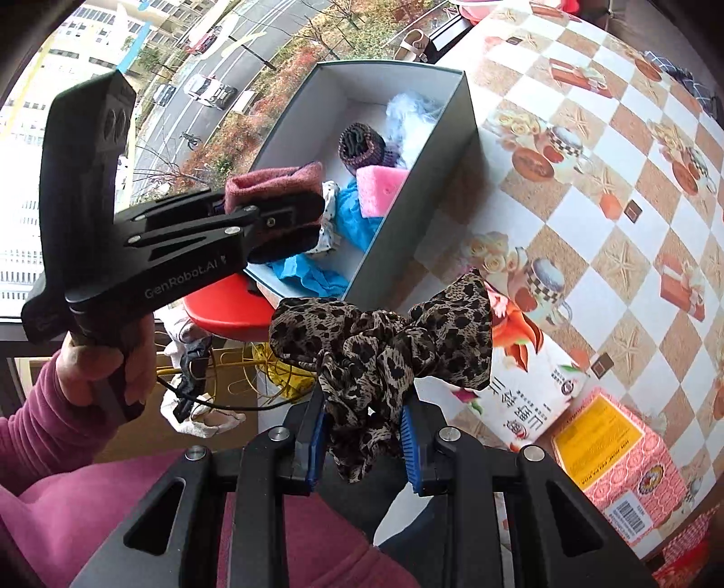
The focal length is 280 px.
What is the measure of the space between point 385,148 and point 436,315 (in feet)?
0.79

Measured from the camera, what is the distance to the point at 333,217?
29.6cm

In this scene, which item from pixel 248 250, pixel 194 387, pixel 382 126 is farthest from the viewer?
pixel 194 387

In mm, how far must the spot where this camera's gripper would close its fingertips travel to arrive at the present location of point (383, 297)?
180

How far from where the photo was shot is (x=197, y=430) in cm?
55.7

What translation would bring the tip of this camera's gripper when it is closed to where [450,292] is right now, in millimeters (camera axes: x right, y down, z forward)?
(43, -45, 10)

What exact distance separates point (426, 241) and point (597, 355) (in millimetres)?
230

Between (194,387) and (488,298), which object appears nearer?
(488,298)

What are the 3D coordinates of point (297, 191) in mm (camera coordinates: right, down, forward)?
(-38, -67, 145)

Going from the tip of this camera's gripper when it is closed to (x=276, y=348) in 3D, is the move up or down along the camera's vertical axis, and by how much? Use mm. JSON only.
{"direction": "up", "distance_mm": 19}

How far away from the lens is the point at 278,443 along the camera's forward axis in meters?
0.07

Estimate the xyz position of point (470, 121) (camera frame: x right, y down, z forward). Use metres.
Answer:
(0.117, -0.209, 0.244)

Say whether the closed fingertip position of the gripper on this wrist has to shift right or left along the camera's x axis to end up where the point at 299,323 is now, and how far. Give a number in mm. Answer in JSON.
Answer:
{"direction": "left", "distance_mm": 30}

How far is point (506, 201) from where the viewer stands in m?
0.26

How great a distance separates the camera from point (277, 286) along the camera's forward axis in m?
0.28

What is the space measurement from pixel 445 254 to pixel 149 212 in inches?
10.82

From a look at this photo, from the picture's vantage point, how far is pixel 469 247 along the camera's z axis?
279 mm

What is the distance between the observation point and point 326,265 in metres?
0.35

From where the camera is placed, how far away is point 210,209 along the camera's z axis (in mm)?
149

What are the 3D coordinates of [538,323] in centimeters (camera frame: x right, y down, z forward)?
(17.5, 1.5, 24.4)

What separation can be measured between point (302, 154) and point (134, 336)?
0.33 metres

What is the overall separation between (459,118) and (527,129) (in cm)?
10.3

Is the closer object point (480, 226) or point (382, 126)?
point (480, 226)

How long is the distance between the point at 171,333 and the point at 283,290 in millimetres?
492

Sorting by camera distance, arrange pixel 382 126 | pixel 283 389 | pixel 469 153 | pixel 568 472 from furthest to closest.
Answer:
pixel 283 389, pixel 382 126, pixel 469 153, pixel 568 472

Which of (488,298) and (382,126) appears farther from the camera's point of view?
(382,126)

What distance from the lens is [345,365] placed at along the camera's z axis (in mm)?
107
